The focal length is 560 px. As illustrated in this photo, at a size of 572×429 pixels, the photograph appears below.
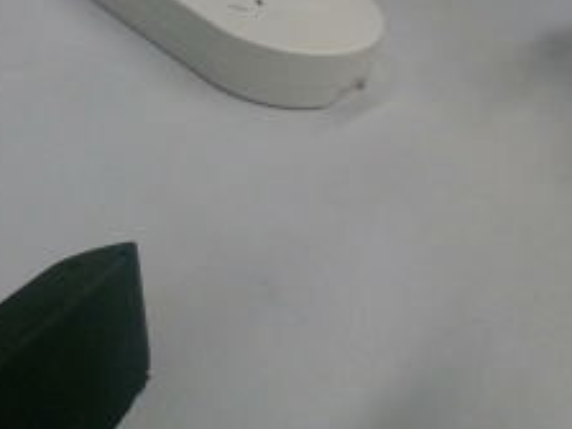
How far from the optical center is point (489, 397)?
0.174 meters

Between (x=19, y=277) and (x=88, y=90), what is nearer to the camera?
(x=19, y=277)

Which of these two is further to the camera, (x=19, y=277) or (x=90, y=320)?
(x=19, y=277)

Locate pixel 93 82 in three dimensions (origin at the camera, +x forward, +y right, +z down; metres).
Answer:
(0.255, -0.082, -0.057)

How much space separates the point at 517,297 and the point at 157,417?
136mm

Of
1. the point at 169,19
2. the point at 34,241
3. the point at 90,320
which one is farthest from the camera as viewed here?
the point at 169,19

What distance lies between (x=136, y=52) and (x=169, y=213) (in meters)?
0.106

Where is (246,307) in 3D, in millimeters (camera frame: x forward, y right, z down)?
(186, -12, 31)

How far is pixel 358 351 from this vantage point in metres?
0.181

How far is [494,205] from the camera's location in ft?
0.796

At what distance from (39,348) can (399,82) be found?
266 millimetres

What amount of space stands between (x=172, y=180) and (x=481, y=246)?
0.127m

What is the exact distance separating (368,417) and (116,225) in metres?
0.108

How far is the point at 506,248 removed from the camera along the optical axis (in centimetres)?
22.4

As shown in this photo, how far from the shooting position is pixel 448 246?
8.68 inches

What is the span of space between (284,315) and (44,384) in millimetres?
122

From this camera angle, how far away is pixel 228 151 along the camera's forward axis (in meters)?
0.238

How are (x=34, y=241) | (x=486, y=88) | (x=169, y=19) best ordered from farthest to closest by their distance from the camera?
(x=486, y=88) > (x=169, y=19) > (x=34, y=241)

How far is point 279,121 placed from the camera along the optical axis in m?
0.258

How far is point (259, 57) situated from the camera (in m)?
0.245

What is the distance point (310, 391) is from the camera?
16.9 centimetres

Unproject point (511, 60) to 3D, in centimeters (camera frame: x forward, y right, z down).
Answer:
(34.7, 14.8, -10.1)

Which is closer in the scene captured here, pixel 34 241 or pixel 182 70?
pixel 34 241
